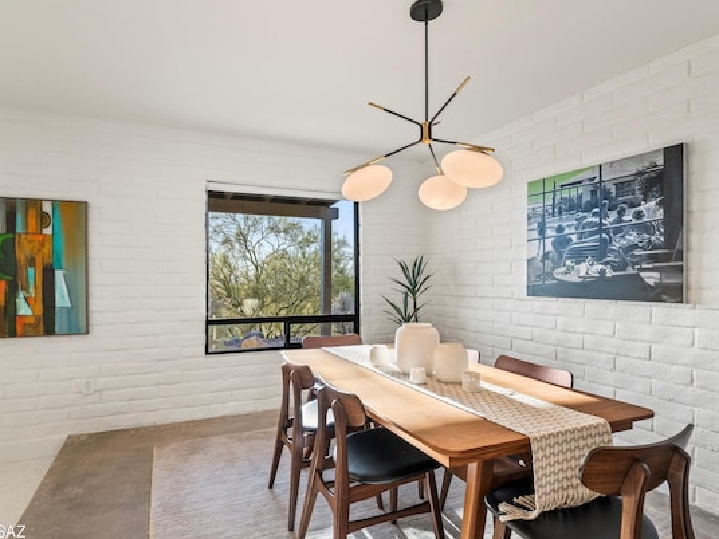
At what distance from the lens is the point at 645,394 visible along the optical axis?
2457mm

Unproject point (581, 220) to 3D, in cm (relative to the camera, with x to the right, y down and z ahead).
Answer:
(144, -32, 278)

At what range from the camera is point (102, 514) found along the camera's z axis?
2.08 metres

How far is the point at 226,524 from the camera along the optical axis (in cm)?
201

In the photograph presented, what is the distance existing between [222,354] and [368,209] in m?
1.94

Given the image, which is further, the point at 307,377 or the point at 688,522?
the point at 307,377

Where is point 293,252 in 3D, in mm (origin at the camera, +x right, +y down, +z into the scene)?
(-629, -156, 3853)

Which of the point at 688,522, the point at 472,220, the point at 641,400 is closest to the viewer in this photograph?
the point at 688,522

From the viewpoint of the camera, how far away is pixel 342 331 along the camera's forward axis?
405 centimetres

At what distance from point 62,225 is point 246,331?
163cm

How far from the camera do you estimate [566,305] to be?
2913mm

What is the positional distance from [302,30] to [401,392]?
5.86 ft

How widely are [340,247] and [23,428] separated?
2.88 meters

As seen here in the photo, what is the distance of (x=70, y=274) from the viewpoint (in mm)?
2974

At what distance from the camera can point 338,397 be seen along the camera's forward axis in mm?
1523

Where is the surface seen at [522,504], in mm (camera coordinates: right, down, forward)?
(511, 743, 1333)

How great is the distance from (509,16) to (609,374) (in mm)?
2124

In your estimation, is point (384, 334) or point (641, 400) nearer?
point (641, 400)

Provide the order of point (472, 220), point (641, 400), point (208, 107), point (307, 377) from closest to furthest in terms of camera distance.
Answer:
point (307, 377), point (641, 400), point (208, 107), point (472, 220)

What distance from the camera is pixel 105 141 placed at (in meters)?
3.12

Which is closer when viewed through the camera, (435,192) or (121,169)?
(435,192)

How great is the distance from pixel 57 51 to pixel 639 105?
129 inches

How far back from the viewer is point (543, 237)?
3.05m
